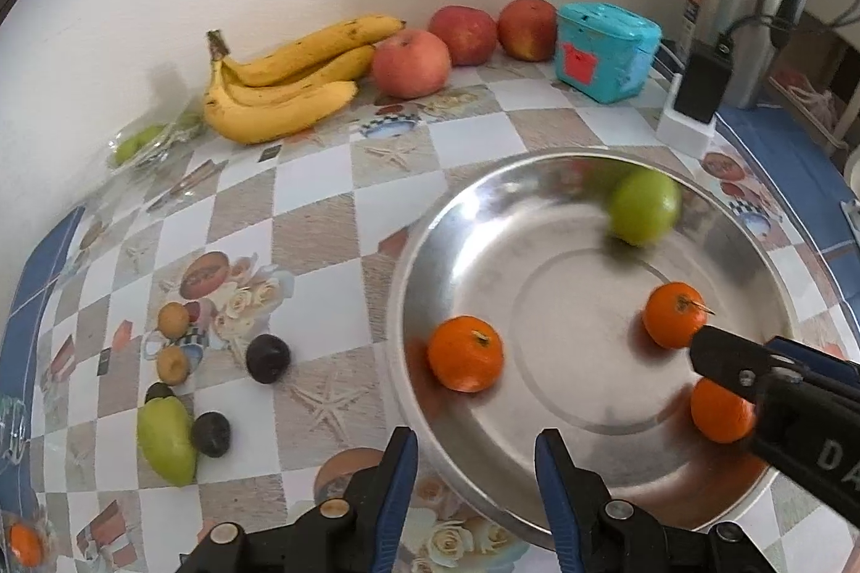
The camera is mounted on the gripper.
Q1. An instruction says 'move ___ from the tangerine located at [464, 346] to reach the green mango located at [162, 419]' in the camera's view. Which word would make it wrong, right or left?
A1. right

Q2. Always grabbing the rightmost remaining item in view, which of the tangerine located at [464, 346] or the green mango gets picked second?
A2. the green mango

